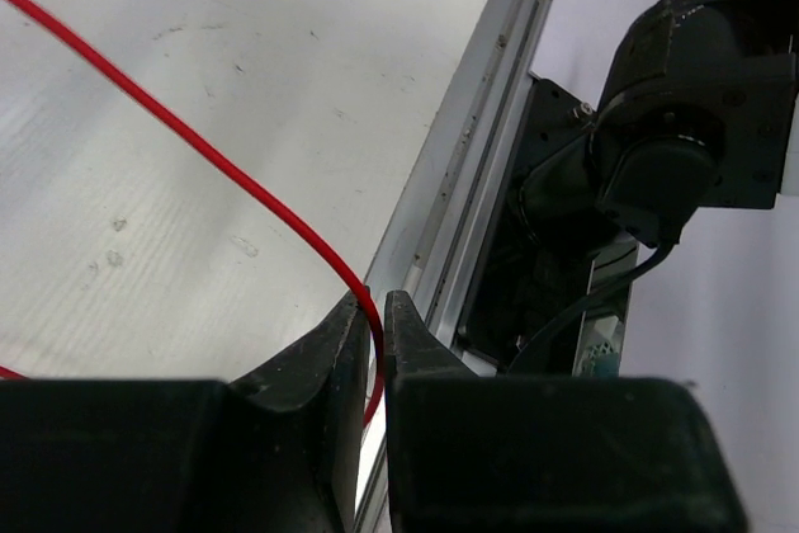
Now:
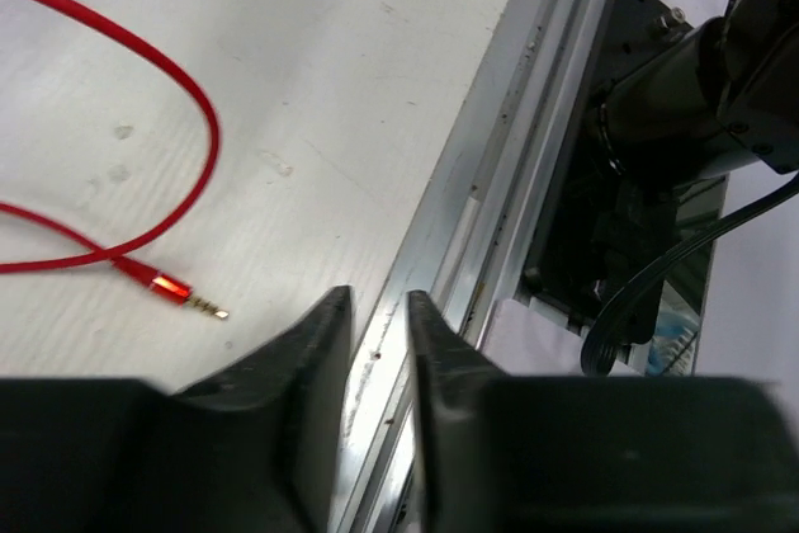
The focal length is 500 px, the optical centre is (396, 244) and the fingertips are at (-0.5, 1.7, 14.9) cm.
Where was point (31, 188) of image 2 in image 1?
[42, 274]
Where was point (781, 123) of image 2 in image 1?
[640, 208]
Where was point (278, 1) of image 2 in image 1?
[247, 112]
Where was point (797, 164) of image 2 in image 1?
[657, 242]
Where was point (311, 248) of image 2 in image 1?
[273, 316]
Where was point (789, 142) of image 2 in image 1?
[649, 226]
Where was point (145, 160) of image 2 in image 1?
[136, 248]
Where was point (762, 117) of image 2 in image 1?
[625, 208]
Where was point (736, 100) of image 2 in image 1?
[605, 196]
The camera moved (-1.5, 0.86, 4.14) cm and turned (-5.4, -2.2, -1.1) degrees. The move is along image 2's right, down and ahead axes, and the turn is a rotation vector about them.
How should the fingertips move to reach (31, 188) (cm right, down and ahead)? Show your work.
Same point in image 1: (42, 274)
Lens distortion: small
With the camera's turn undone = (42, 274) rotated by (5.4, 2.2, 1.1) degrees = (70, 220)
Parallax in x = 70 - 31 = 39 px
Pixels from centre = 70 - 396 = -326 px
Depth = (focal length × move right - pixels from centre × move ahead) / parallax = (500 × (-1.5) - (-326) × 4.14) / 39 = (-750 - (-1349.64)) / 39 = 599.64 / 39 = 15.4 cm
Right of the camera ≈ -11.4 cm
Down from the camera ≈ -1.8 cm
From the fingertips = (right, down, depth) - fingertips = (-11.4, -1.8, 15.4) - (-0.5, 1.7, 14.9) = (-10.9, -3.5, 0.5) cm
Is that point where the fingertips would close? no
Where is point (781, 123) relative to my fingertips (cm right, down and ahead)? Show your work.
Same point in image 1: (640, 208)
Lens distortion: small
With the camera's turn undone = (640, 208) rotated by (5.4, 2.2, 1.1) degrees = (668, 164)
Parallax in x = 668 - 781 = -113 px
Pixels from centre = 668 - 396 = 272 px
Depth = (focal length × move right - pixels from centre × move ahead) / parallax = (500 × (-1.5) - 272 × 4.14) / (-113) = (-750 - 1126.08) / (-113) = -1876.08 / (-113) = 16.6 cm
Right of the camera ≈ 13.0 cm
Down from the camera ≈ -4.1 cm
From the fingertips = (right, down, depth) - fingertips = (13.0, -4.1, 16.6) - (-0.5, 1.7, 14.9) = (13.5, -5.8, 1.7) cm
Is that point where the fingertips would close? no
